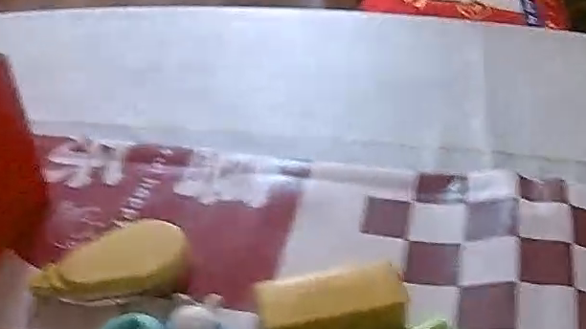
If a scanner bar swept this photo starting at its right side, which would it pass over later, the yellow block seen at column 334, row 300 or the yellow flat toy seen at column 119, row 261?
the yellow flat toy
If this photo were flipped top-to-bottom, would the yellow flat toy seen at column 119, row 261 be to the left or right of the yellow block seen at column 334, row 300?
left
